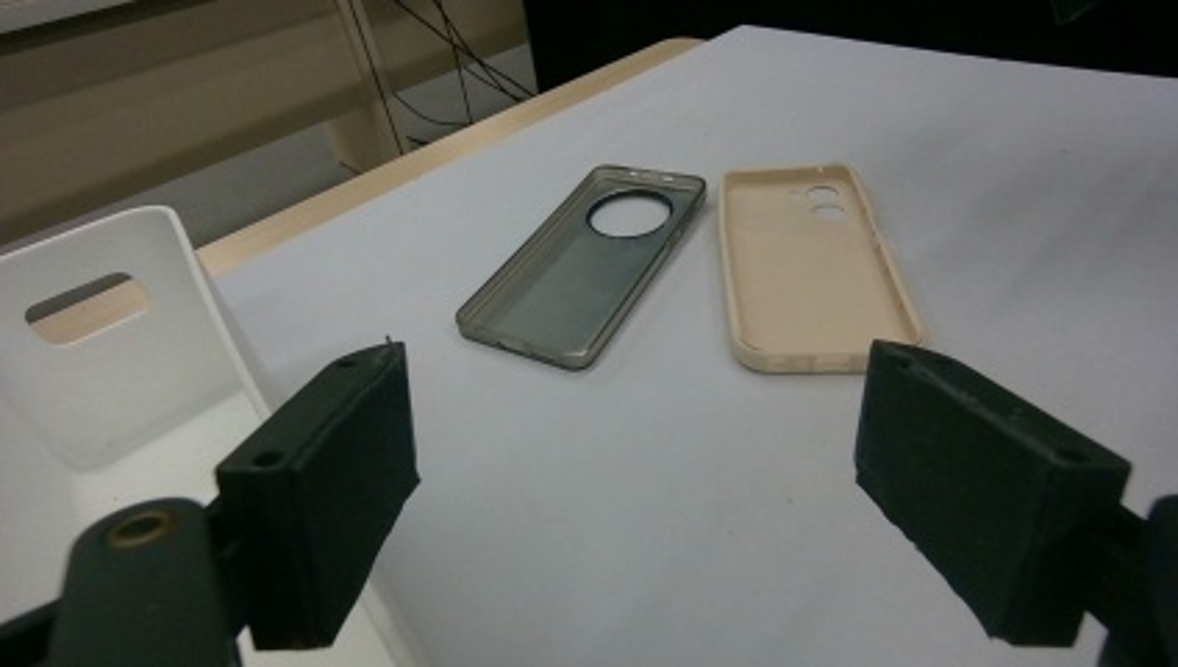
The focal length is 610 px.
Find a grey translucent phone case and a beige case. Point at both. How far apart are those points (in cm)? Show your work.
Grey translucent phone case: at (551, 307), depth ≈ 31.8 cm
Beige case: at (815, 295), depth ≈ 29.9 cm
Gap in the image plane ≈ 13.2 cm
Depth gap = 31.8 - 29.9 = 1.9 cm
Straight-line distance = √(gap in the image plane² + depth gap²) = √(13.2² + 1.9²) = 13.3 cm
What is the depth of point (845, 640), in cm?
18.1
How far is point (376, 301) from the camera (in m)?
0.345
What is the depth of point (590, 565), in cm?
20.9
